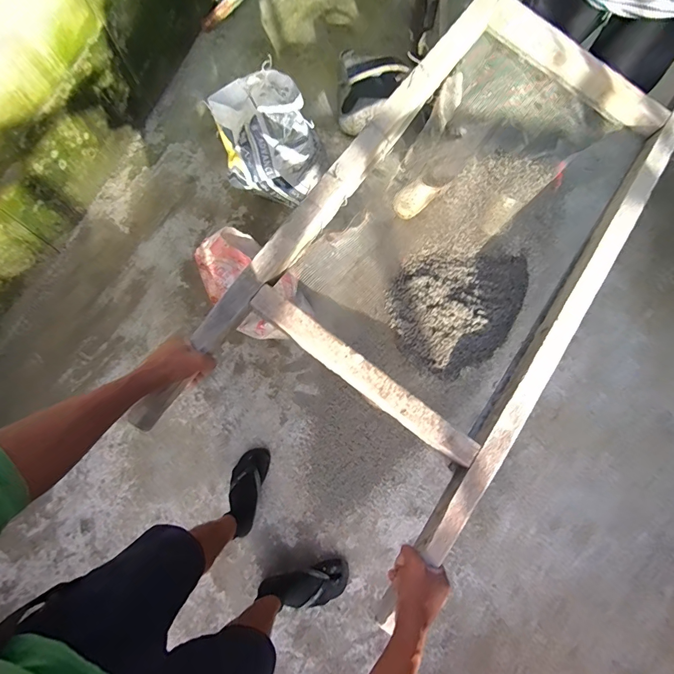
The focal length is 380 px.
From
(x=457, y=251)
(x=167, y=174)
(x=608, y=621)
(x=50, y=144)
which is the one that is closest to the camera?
(x=457, y=251)

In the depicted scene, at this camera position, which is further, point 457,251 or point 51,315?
point 51,315

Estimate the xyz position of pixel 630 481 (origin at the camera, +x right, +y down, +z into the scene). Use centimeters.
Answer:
(96.2, 47.4, 124.3)

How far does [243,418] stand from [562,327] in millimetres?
993

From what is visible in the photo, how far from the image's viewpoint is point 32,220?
130.8 centimetres

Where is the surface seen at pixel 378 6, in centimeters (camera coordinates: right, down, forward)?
(19.0, -149.6, 171.6)

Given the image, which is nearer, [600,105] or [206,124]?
[600,105]

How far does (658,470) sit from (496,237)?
106.2cm

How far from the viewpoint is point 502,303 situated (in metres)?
0.76

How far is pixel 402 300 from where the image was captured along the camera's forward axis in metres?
0.75

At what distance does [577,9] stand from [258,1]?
165.9 cm

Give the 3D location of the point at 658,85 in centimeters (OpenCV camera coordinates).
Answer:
(79.5, -62.1, 93.6)

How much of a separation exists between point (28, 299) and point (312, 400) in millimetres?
1101

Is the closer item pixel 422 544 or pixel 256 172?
pixel 422 544

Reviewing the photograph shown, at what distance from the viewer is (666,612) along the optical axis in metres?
1.14

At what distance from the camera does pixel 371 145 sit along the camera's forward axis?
0.72 meters

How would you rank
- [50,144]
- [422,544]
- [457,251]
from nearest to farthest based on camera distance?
[422,544] < [457,251] < [50,144]

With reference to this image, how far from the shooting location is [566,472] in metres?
1.26

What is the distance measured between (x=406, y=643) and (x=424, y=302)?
53.3cm

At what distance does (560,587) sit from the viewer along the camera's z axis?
1166 millimetres

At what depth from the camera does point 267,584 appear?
114.4cm

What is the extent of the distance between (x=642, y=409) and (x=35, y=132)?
2232 millimetres

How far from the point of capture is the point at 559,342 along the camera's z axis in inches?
25.98
